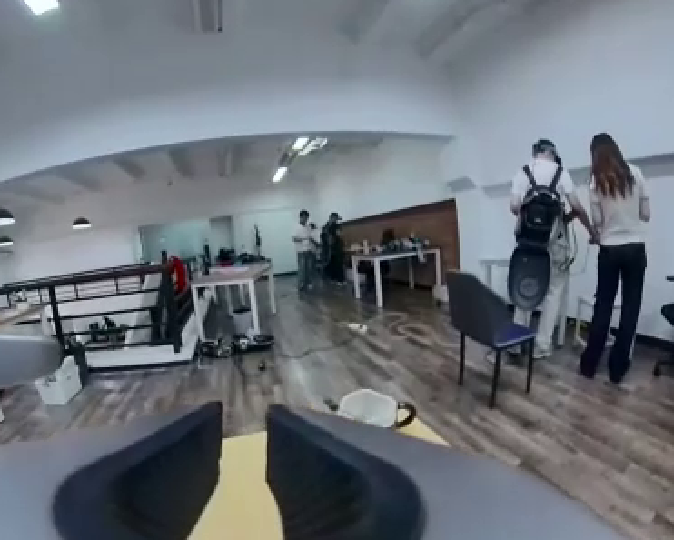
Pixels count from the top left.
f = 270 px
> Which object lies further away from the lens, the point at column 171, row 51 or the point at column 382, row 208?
The point at column 382, row 208.
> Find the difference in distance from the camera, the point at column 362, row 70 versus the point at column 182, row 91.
2.5 ft.
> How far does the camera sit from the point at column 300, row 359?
8.4 ft.
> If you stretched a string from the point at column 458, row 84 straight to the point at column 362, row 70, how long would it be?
4.4 ft.
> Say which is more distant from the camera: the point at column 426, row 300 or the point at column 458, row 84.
The point at column 426, row 300.
